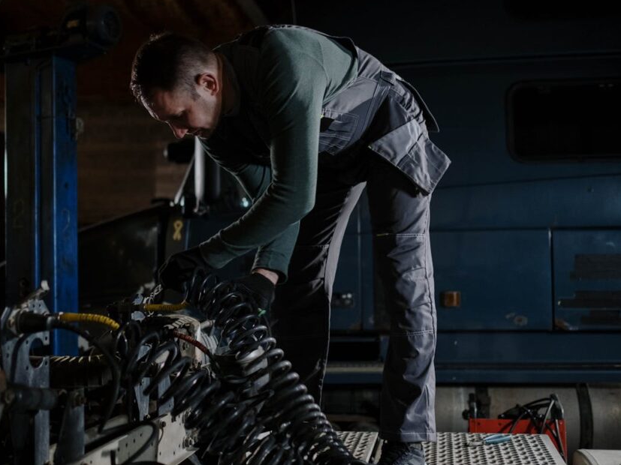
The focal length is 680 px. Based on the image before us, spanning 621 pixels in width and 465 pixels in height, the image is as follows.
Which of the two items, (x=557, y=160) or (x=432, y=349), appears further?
(x=557, y=160)

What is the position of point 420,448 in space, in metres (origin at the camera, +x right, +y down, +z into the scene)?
(0.38, 0.75, 2.36)

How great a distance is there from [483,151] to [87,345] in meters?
2.64

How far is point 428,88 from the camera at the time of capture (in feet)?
13.1

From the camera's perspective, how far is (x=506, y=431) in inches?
140

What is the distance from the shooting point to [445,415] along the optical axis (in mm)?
3904

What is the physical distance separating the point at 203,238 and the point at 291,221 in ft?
7.05

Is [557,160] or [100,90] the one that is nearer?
[557,160]

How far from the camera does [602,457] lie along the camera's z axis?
2.64 m

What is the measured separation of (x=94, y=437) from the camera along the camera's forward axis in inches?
67.2

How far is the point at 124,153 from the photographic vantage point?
31.0ft

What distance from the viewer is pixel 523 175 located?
3951mm

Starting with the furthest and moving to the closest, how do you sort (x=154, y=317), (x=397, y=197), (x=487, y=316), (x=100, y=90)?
(x=100, y=90) > (x=487, y=316) > (x=397, y=197) > (x=154, y=317)

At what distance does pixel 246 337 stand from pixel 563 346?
8.12ft

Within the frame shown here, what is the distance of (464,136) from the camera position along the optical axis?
3.98 meters

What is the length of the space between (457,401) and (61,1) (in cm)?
440

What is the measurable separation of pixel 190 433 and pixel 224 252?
579 millimetres

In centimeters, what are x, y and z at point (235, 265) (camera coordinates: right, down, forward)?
(-46, 20, 414)

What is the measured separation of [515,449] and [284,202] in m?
1.48

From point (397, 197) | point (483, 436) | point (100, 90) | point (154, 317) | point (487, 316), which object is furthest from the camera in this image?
point (100, 90)

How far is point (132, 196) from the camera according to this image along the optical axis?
30.6ft

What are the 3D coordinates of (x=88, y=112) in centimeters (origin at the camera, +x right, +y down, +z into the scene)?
(-314, -171, 955)

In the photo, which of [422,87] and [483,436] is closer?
[483,436]
